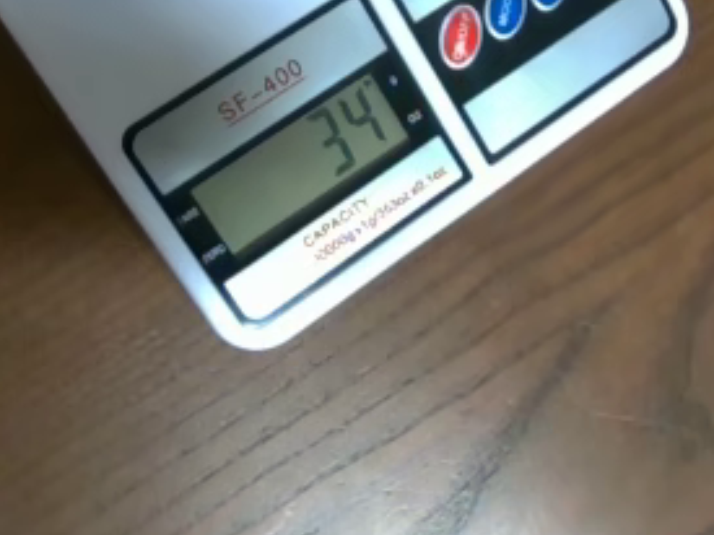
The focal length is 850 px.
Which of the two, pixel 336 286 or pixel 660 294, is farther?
pixel 660 294

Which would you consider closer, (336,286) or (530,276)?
(336,286)

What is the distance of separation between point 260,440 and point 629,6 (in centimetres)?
14.6

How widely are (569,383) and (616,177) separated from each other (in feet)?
0.19

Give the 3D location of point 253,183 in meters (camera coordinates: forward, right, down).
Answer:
(0.192, -0.024, -0.019)

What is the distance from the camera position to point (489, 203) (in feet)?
0.74

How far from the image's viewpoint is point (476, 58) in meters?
0.20

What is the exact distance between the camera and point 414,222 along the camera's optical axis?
0.672 ft

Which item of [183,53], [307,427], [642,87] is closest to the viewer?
[183,53]

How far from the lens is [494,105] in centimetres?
20.8

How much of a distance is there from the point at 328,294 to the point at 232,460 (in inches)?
1.93

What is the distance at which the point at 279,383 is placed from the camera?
214 mm

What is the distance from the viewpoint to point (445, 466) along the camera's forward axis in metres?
0.23

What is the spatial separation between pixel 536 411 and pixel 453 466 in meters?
0.03

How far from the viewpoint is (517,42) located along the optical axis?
0.21 m

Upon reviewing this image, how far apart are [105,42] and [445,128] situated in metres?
0.08

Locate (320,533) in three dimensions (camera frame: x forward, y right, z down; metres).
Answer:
(0.217, -0.009, 0.067)

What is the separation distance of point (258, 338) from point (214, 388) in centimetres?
2.3

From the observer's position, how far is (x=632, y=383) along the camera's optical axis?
9.31 inches

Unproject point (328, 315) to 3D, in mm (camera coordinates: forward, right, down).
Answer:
(217, -7, 12)

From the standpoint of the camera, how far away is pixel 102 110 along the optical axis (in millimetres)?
181

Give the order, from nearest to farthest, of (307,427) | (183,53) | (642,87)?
(183,53), (307,427), (642,87)
